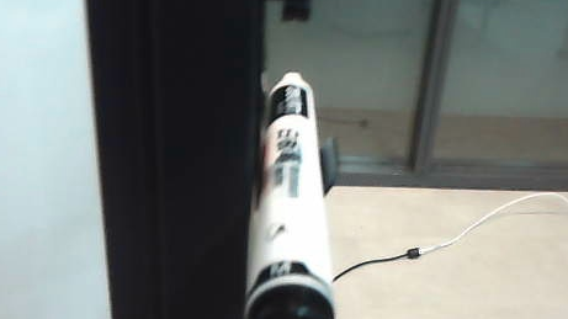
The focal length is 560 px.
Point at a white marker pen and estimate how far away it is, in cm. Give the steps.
Location: (291, 228)
Edge pixels: (252, 219), (327, 220)
Span in pixels = sqrt((327 - 252)^2 + (220 - 219)^2) = 75 px
True span: about 1.6 cm
Depth = focal length * true span / span in pixels = 560 * 1.6 / 75 = 11.9 cm
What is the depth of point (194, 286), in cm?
13.6
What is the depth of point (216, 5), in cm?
10.8
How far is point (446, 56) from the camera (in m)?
1.664
